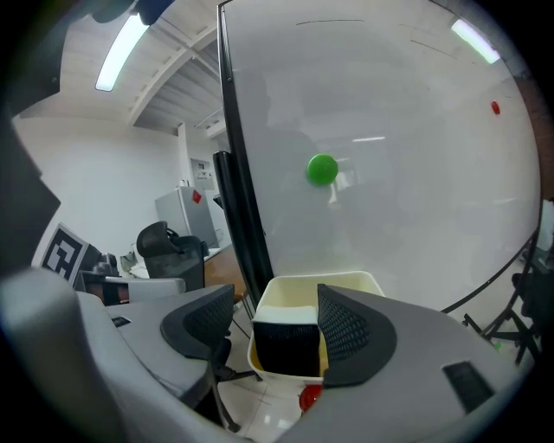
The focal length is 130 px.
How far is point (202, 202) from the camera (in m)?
1.920
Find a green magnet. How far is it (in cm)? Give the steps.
Location: (322, 169)
Edge pixels: (306, 169), (338, 169)
Apparent span = 338 - 306 = 32 px
Real span ~ 3.2 cm
Distance = focal length * real span / apparent span = 130 * 3.2 / 32 = 13.0 cm
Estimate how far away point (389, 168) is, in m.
0.113
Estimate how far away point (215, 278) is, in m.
0.696
